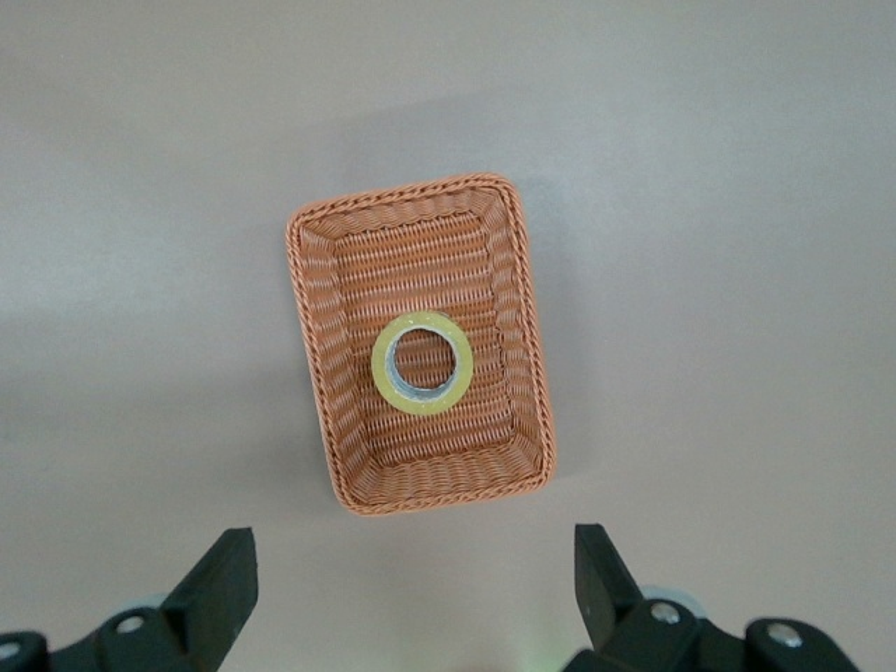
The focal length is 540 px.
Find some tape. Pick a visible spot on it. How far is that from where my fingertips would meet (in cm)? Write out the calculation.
Where the fingertips would meet: at (415, 535), depth ≈ 16.4 cm
Tape: at (380, 364), depth ≈ 58.1 cm
Ahead = object depth − fingertip depth = 58.1 − 16.4 = 41.7 cm
Right of the fingertips ≈ -6.5 cm
Down from the fingertips ≈ -3.1 cm
Straight-line distance = √(ahead² + right² + down²) = √(41.7² + (-6.5)² + (-3.1)²) = 42.3 cm
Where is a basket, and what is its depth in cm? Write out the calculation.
Pixel: (525, 322)
Edges: (397, 190), (450, 504)
Size in pixels = √((450 − 397)² + (504 − 190)²) = 318 px
Real size ≈ 34.0 cm
Distance from the camera = focal length × real size / size in pixels = 540 × 34.0 / 318 = 57.7 cm
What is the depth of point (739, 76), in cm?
57.9
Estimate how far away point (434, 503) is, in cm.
59.3
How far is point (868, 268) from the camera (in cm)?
60.2
